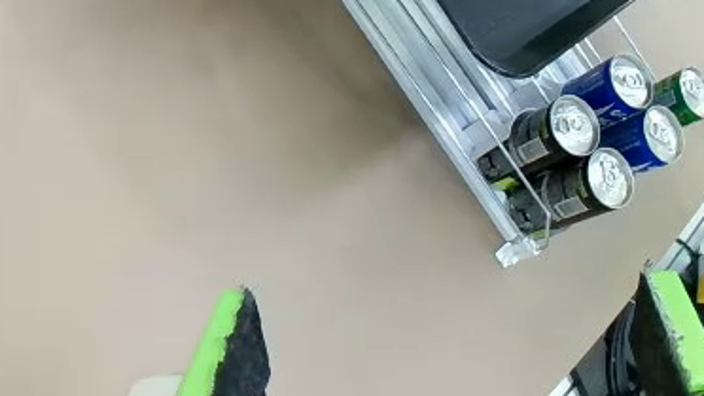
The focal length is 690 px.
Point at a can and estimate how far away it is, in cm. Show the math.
Position in the image: (555, 133)
Edge pixels: (527, 112), (546, 167)
Span in pixels = √((546 − 527)² + (167 − 112)²) = 58 px
Physical span ≈ 4.9 cm
Distance = focal length × physical span ÷ span in pixels = 690 × 4.9 ÷ 58 = 58.3 cm
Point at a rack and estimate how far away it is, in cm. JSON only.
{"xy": [462, 99], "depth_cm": 64.9}
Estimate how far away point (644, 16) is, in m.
0.838
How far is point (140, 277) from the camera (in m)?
0.470
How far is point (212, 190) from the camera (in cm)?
51.9
